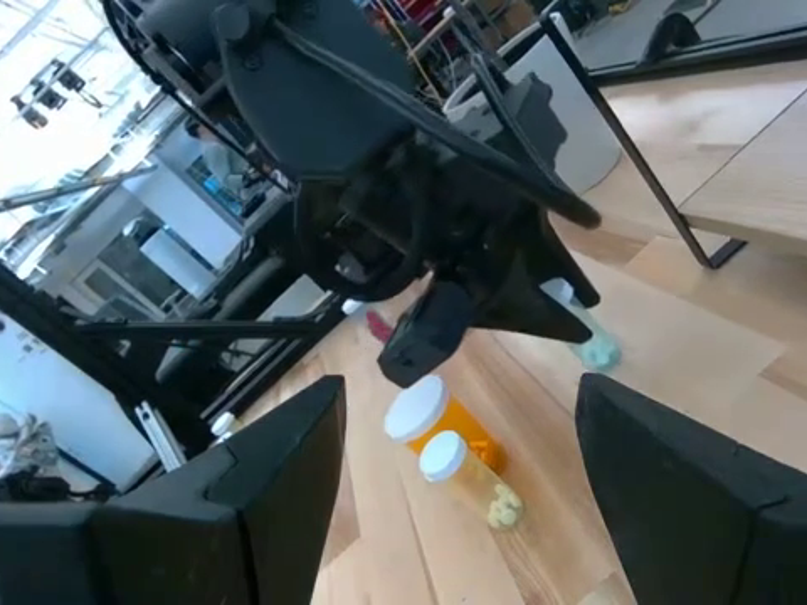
width across the white cap at (419, 404): 1.7 inches
camera depth of the white cap at (419, 404): 12.3 inches
